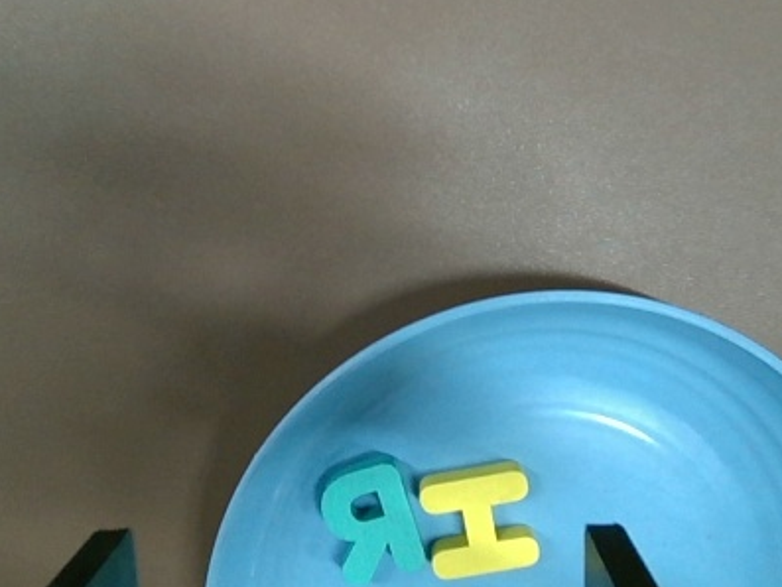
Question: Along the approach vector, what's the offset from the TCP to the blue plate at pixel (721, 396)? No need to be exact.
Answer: 54 millimetres

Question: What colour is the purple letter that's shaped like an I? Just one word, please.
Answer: Yellow

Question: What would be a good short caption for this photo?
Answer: Two foam-like letters on a dish

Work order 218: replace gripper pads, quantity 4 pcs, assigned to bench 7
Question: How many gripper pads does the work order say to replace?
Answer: 4 pcs

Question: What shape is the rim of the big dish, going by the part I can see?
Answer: Round, like a circular arc

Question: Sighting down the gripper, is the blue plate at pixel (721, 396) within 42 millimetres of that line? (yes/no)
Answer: no

